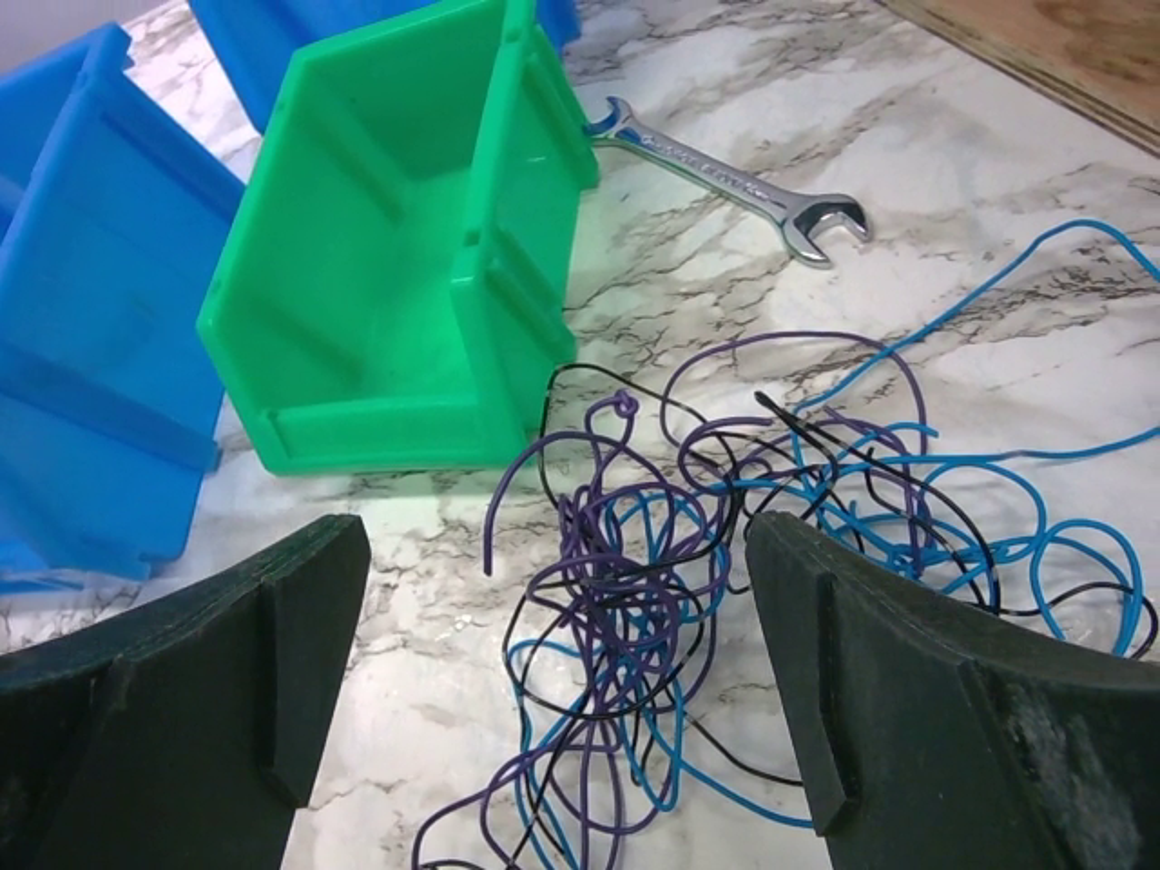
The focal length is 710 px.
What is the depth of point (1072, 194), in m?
0.235
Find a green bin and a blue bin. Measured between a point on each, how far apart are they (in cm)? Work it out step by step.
Green bin: pixel (381, 325), depth: about 33.4 cm
Blue bin: pixel (118, 207), depth: about 31.4 cm
Difference across the image: about 12.3 cm
Depth difference = 33.4 - 31.4 = 2.0 cm
Straight-line distance = sqrt(difference across the image^2 + depth difference^2) = sqrt(12.3^2 + 2.0^2) = 12.5 cm
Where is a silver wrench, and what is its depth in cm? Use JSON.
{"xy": [800, 216], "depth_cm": 26.7}
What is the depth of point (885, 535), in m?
0.217
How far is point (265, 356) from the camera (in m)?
0.277
